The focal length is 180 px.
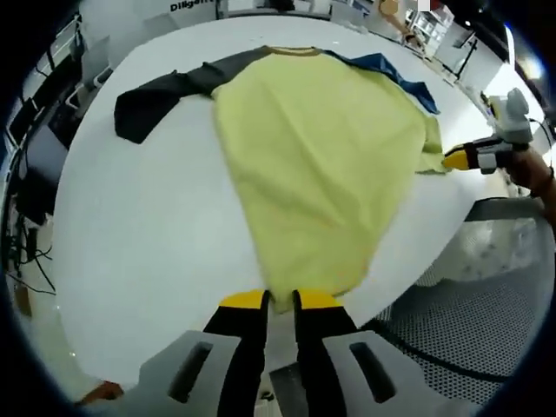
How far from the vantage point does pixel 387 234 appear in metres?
0.148

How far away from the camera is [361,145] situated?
18.5cm

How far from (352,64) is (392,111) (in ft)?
0.527

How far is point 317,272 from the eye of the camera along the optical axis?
12.9cm

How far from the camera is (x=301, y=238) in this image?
139 mm

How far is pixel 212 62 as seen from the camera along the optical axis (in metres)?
0.247

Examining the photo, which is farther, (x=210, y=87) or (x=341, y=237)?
(x=210, y=87)

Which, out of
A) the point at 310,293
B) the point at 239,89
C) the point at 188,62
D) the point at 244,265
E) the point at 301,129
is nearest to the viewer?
the point at 310,293

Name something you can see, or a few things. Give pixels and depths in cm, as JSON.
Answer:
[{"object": "white table", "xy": [148, 251], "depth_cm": 12.2}, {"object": "yellow long-sleeved shirt", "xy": [313, 165], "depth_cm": 16.6}]

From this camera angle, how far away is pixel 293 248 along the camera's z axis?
13.5 cm

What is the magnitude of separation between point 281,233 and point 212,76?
252 millimetres

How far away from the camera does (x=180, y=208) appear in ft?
0.460

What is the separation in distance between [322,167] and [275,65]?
223 millimetres

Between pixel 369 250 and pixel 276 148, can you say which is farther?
pixel 276 148

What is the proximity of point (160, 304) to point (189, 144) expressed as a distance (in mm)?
154

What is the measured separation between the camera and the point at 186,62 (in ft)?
0.829

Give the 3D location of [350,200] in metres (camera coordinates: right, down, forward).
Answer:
(0.060, -0.007, 0.155)

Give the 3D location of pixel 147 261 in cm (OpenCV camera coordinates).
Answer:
(-11.3, 4.5, 11.9)
